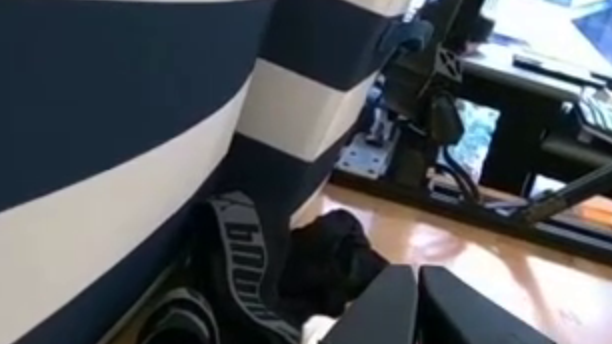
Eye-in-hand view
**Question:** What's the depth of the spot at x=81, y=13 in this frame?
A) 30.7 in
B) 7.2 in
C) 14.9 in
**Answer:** B) 7.2 in

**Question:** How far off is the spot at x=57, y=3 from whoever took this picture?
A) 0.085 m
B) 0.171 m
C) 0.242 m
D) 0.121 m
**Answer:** B) 0.171 m

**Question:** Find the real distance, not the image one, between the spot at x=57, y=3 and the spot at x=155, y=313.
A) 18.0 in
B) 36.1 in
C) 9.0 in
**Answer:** C) 9.0 in

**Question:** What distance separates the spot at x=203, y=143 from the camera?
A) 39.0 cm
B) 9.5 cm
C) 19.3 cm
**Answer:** A) 39.0 cm

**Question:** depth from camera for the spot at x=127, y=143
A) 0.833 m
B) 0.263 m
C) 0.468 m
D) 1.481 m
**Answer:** B) 0.263 m

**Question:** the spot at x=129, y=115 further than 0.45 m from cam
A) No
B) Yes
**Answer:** A) No

